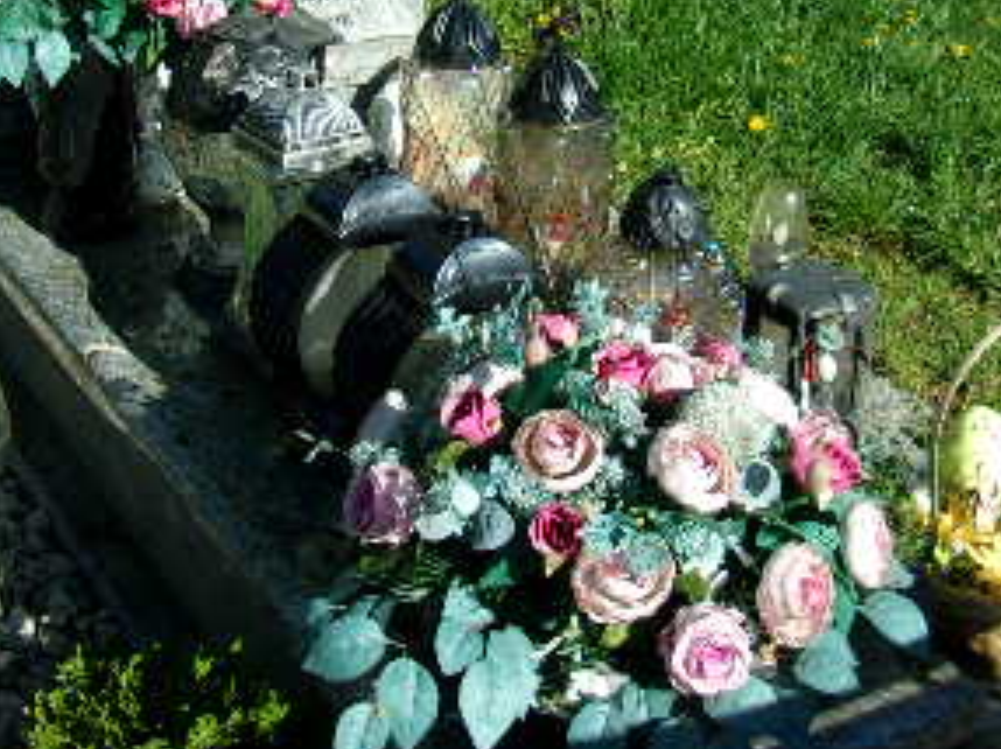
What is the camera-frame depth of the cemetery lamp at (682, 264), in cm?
242.0
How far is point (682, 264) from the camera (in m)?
2.345
